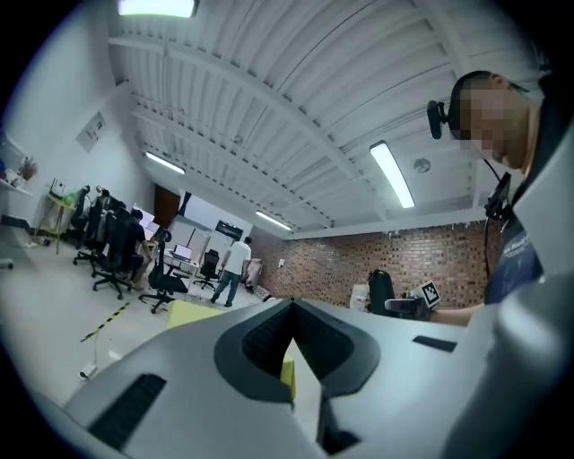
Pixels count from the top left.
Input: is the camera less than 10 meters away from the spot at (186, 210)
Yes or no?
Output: Yes.
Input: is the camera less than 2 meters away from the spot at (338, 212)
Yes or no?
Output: No.
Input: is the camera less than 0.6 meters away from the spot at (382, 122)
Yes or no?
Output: No.
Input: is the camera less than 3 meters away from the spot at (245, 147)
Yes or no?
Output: Yes.
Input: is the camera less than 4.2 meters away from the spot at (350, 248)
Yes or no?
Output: Yes.
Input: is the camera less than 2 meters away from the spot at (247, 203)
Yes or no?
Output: No.
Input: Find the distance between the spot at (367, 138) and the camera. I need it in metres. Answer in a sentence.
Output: The depth at the spot at (367, 138) is 1.40 meters.
